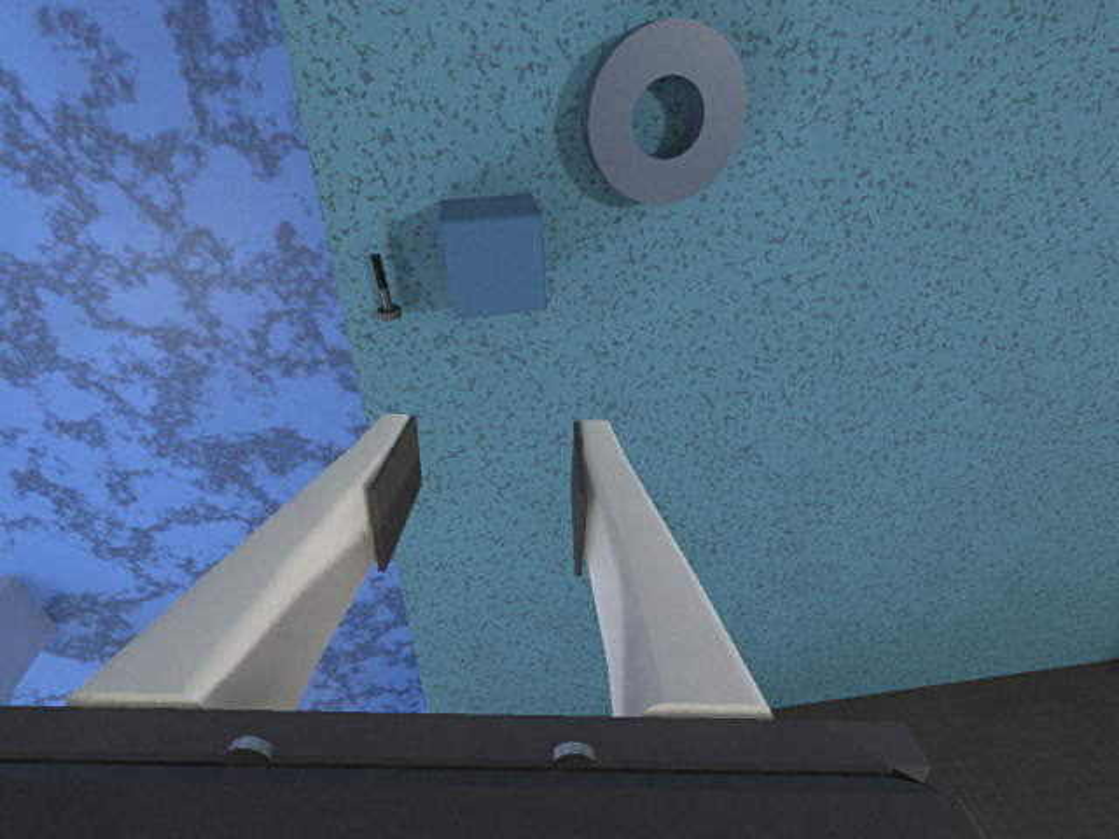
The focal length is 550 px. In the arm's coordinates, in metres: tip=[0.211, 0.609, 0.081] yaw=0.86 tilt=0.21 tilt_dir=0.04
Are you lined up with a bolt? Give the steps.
Bolt: at (387, 308)
Spot straight below the gripper: (482, 292)
Error right in the picture ≈ -0.047 m
Error up in the picture ≈ -0.021 m
Picture right, in the arm's axes = (cos(yaw), sin(yaw)) = (cos(0.86), sin(0.86)) = (0.652, 0.758)
Picture up, in the arm's axes = (-sin(yaw), cos(yaw)) = (-0.758, 0.652)
Move = error right * picture right + error up * picture up = -0.047 * (0.652, 0.758) + (-0.021) * (-0.758, 0.652) = (-0.015, -0.049) m
Goal = tip + move = (0.211, 0.609) + (-0.015, -0.049) = (0.196, 0.560) m
Length of the move = sqrt((-0.015)^2 + (-0.049)^2) = 0.051 m
Lined up (within 0.02 m)? 0.051 >= 0.02, so no
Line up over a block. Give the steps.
Block: at (493, 254)
Spot straight below the gripper: (482, 292)
Error right in the picture ≈ 0.005 m
Error up in the picture ≈ 0.017 m
Picture right, in the arm's axes = (cos(yaw), sin(yaw)) = (cos(0.86), sin(0.86)) = (0.652, 0.758)
Picture up, in the arm's axes = (-sin(yaw), cos(yaw)) = (-0.758, 0.652)
Move = error right * picture right + error up * picture up = 0.005 * (0.652, 0.758) + 0.017 * (-0.758, 0.652) = (-0.010, 0.015) m
Goal = tip + move = (0.211, 0.609) + (-0.010, 0.015) = (0.201, 0.624) m
Length of the move = sqrt((-0.010)^2 + 0.015^2) = 0.018 m
Lined up already (within 0.02 m)? 0.018 < 0.02, so yes
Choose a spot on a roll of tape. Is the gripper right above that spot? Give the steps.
Roll of tape: at (707, 105)
Spot straight below the gripper: (482, 292)
Error right in the picture ≈ 0.098 m
Error up in the picture ≈ 0.071 m
Picture right, in the arm's axes = (cos(yaw), sin(yaw)) = (cos(0.86), sin(0.86)) = (0.652, 0.758)
Picture up, in the arm's axes = (-sin(yaw), cos(yaw)) = (-0.758, 0.652)
Move = error right * picture right + error up * picture up = 0.098 * (0.652, 0.758) + 0.071 * (-0.758, 0.652) = (0.010, 0.121) m
Goal = tip + move = (0.211, 0.609) + (0.010, 0.121) = (0.221, 0.730) m
Length of the move = sqrt(0.010^2 + 0.121^2) = 0.121 m
Lined up (within 0.02 m)? 0.121 >= 0.02, so no
